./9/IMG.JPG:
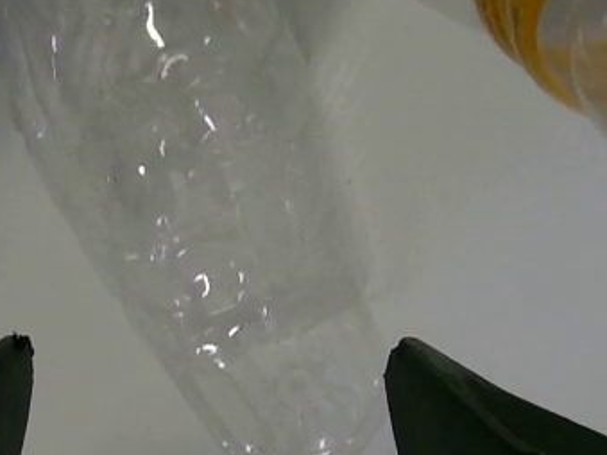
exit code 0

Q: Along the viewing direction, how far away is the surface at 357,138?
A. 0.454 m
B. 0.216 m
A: B
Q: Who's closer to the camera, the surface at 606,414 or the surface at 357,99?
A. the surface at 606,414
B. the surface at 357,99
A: B
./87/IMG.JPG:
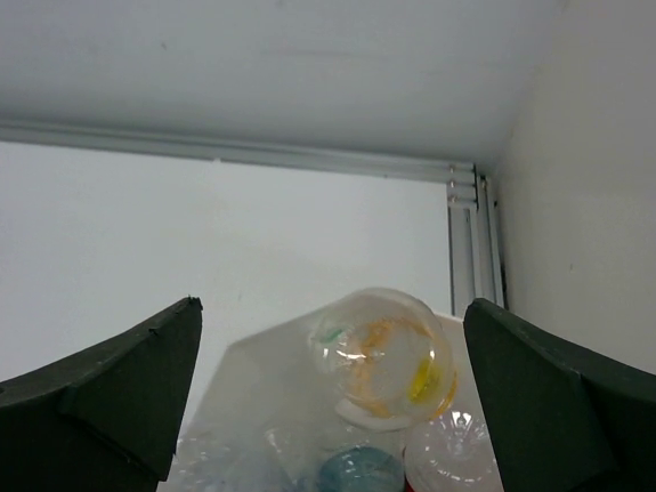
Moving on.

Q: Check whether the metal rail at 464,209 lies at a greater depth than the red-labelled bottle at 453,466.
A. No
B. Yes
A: B
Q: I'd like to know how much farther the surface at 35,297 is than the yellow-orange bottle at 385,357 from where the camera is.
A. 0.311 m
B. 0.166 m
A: A
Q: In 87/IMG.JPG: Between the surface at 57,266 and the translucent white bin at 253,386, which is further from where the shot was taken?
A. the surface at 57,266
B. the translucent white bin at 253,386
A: A
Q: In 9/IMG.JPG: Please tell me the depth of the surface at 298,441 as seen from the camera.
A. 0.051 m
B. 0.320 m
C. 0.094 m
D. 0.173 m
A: B
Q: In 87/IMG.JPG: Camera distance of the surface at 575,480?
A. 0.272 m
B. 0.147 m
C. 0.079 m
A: C
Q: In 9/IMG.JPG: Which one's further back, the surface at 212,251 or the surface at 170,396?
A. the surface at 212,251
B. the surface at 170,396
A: B
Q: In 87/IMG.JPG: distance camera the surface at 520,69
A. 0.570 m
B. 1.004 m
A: A
